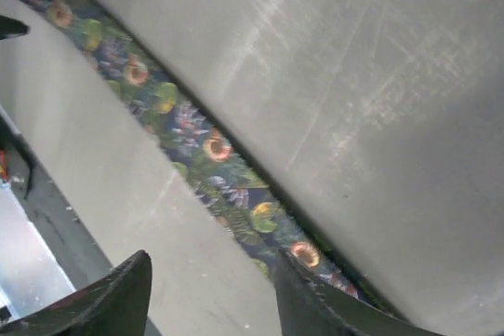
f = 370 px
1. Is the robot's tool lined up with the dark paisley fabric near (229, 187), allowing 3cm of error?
No.
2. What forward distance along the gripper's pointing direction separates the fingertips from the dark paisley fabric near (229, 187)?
That'd be 9.5cm.
